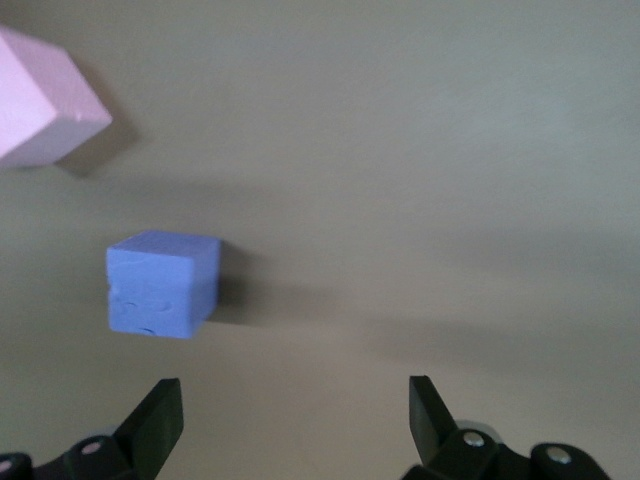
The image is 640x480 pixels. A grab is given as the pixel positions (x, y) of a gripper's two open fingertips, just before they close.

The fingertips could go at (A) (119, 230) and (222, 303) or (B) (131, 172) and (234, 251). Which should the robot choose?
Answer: A

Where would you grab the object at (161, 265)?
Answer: [[126, 230], [217, 318]]

